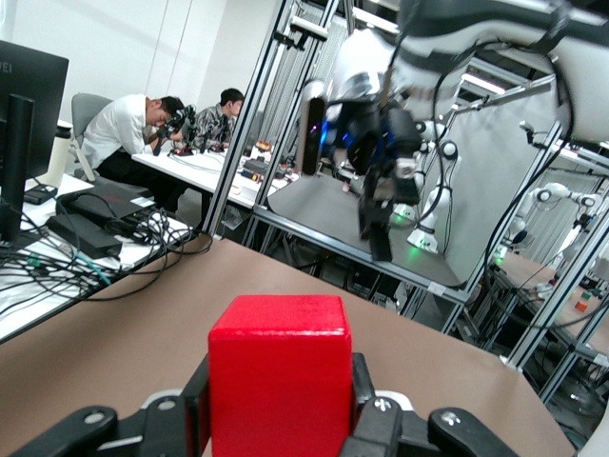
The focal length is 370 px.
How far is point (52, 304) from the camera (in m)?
0.707
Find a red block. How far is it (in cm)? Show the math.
Pixel: (280, 347)
Opposite edges: (209, 376), (351, 376)
Span in the image = 351 - 209 = 142 px
Actual span ≈ 4.6 cm
Depth = focal length × actual span / span in the image = 370 × 4.6 / 142 = 12.0 cm
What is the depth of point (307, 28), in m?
1.110
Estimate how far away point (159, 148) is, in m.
2.303
